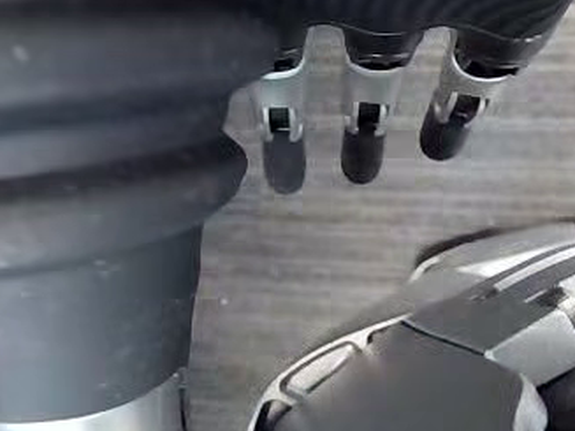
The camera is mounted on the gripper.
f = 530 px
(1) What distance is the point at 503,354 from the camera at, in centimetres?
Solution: 8.6 centimetres
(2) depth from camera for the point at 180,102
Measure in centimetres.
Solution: 4.8 centimetres
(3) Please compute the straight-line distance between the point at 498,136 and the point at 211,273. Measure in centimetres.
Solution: 34.6 centimetres
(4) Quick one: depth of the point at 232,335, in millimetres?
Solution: 616 millimetres
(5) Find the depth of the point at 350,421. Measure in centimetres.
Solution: 7.9 centimetres
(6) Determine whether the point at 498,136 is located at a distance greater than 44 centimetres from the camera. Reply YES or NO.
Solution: YES
